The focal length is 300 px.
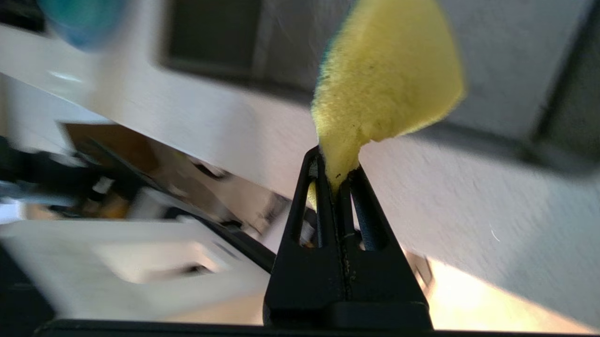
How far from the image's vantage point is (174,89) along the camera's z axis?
40.3 centimetres

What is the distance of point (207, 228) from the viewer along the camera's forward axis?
1.465 ft

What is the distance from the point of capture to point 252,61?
586mm

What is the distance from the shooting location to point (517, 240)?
9.22 inches

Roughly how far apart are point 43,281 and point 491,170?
327 mm

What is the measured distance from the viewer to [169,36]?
434mm

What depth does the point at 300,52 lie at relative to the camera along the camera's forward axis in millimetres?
545

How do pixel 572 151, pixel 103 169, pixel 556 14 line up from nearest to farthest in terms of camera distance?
pixel 572 151 → pixel 556 14 → pixel 103 169

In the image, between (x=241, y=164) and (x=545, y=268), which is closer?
(x=545, y=268)

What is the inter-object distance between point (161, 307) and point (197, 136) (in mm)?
223

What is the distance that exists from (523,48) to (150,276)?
1.752 ft

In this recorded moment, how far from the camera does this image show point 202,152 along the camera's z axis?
39.4 centimetres

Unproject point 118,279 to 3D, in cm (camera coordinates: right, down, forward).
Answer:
(-14.1, 8.6, 23.3)

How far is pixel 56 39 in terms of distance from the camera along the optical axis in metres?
0.535

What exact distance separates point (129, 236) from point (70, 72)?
394 mm

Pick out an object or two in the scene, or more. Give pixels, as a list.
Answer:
- sponge (385, 79)

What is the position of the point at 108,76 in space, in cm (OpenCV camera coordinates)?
(-30.0, -14.3, 47.1)

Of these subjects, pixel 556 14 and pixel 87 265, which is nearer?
pixel 87 265
